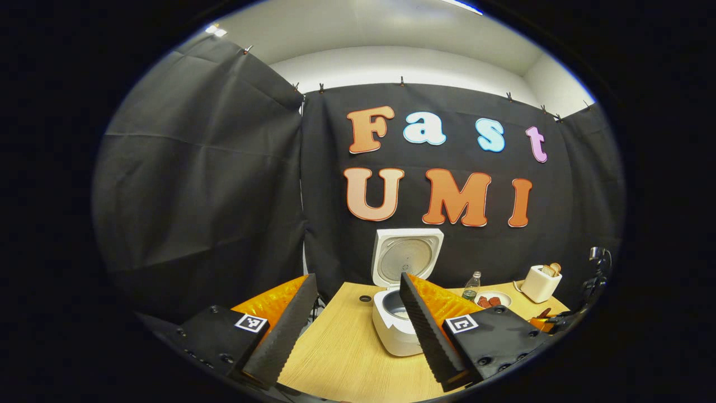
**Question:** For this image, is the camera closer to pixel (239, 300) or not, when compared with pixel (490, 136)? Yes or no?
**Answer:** Yes

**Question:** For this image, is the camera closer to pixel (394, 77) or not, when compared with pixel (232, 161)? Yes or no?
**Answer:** No

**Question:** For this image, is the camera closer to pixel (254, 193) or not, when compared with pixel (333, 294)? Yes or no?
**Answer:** Yes

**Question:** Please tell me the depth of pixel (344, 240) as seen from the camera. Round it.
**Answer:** Pixel (344, 240) lies at roughly 41in from the camera.

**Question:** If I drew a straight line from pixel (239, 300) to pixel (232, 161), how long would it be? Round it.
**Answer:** Pixel (239, 300) and pixel (232, 161) sit about 26in from each other.

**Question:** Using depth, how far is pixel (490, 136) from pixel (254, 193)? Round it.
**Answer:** distance from pixel (490, 136) to pixel (254, 193) is roughly 50in

